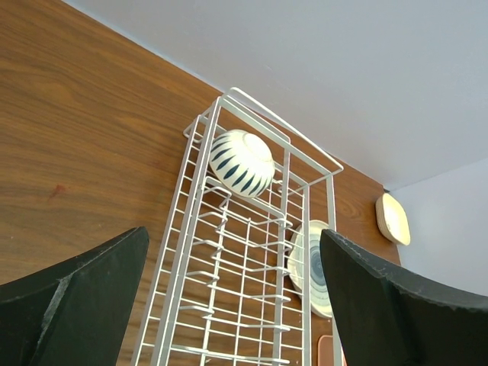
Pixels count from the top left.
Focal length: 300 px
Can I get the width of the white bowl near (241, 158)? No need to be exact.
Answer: It's about 100 millimeters across.
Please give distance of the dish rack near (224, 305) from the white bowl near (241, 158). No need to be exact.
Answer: That's roughly 214 millimeters.
